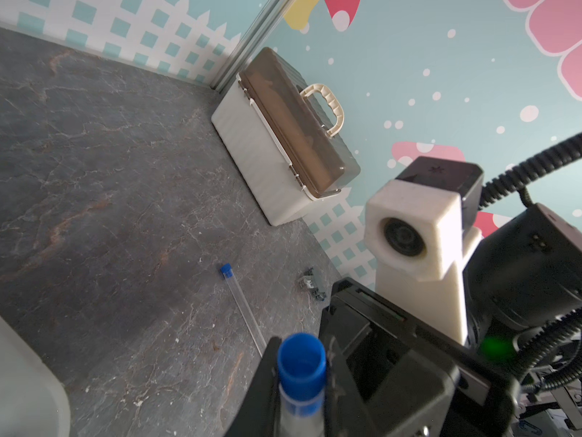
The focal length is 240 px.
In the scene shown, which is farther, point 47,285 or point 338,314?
point 47,285

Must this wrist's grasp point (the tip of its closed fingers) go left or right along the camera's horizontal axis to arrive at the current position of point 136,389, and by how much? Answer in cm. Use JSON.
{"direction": "left", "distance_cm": 15.7}

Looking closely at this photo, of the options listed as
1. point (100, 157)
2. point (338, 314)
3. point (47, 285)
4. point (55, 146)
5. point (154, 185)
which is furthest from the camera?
point (154, 185)

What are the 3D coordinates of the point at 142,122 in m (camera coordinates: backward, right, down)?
(-0.441, -0.264, -0.161)

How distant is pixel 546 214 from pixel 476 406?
120 millimetres

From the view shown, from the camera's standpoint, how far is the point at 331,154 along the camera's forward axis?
1.575ft

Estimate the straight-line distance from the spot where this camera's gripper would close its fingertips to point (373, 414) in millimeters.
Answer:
39

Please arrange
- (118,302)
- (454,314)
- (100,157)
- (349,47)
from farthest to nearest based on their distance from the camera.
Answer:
1. (349,47)
2. (100,157)
3. (118,302)
4. (454,314)

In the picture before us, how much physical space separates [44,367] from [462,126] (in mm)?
726

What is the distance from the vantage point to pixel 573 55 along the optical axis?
0.44 meters

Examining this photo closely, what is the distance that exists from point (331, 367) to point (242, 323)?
335mm

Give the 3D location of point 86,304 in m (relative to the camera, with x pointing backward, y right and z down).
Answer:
(-0.258, -0.209, 0.082)

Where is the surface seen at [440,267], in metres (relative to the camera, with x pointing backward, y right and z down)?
(-0.092, 0.058, 0.018)

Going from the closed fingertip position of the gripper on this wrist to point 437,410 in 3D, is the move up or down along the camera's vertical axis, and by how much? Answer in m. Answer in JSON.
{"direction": "down", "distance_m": 0.025}

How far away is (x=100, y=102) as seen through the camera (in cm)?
39.6

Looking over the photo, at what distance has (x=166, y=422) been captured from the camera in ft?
0.84

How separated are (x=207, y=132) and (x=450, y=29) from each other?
57.9 cm

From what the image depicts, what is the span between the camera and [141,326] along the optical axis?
283 millimetres

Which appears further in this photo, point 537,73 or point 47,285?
point 537,73

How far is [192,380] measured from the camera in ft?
0.96

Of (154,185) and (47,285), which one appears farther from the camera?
(154,185)

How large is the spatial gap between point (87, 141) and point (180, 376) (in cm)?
31.8

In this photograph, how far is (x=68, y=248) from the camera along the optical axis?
0.27 m

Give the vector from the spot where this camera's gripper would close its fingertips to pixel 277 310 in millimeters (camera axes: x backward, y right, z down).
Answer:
(-354, -27, 109)

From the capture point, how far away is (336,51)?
0.61 m

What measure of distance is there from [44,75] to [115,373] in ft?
1.27

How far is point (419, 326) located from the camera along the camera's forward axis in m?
0.13
